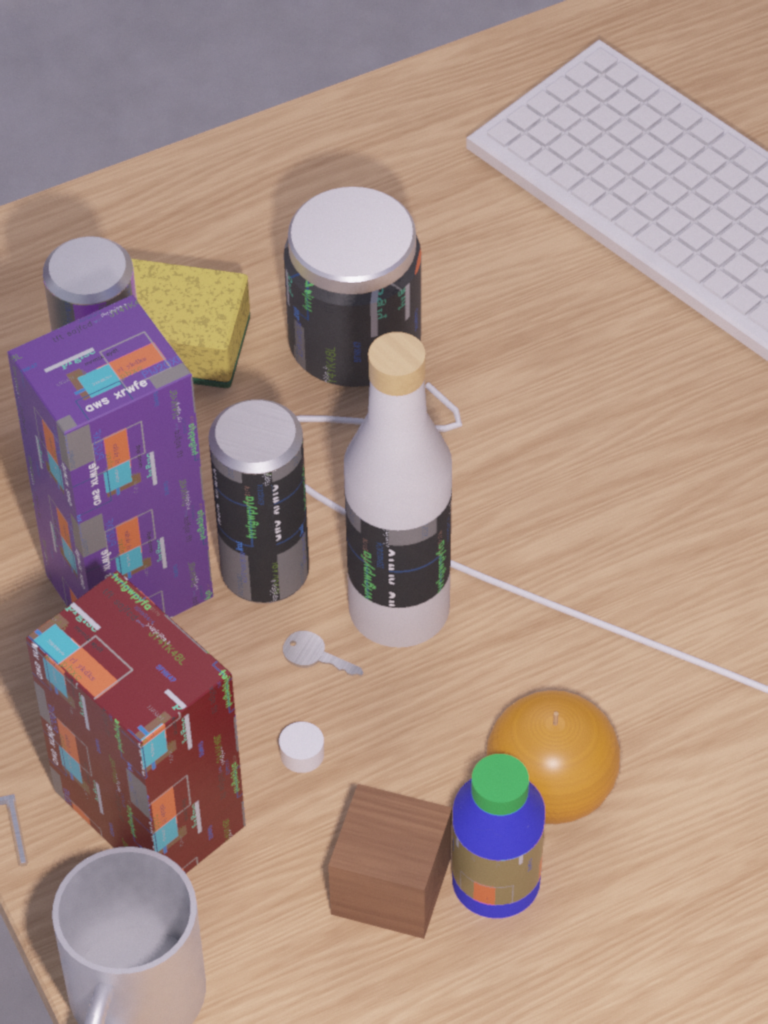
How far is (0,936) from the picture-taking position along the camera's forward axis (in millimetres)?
2547

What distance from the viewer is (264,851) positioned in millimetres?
1634

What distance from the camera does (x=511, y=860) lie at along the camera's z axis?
155.8 cm

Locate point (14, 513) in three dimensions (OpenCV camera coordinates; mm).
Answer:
(-224, 1, 1778)

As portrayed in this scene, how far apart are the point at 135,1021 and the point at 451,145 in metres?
0.687

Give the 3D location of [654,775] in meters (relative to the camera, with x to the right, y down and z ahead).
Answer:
(0.153, 0.149, 1.661)

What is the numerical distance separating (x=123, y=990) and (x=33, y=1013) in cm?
102.6

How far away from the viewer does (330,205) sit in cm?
178.8

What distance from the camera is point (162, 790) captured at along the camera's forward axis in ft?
5.065

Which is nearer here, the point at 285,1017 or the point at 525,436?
the point at 285,1017

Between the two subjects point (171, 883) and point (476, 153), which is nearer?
point (171, 883)

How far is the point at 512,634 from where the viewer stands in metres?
1.721

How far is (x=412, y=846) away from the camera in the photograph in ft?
5.162

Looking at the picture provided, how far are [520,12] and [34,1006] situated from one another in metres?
1.295

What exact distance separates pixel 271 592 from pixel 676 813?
0.271m

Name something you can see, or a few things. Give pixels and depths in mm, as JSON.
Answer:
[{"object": "box", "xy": [138, 725], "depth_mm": 1501}, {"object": "jar", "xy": [350, 281], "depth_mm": 1753}]

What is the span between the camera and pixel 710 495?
5.842ft

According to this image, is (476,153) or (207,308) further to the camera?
(476,153)
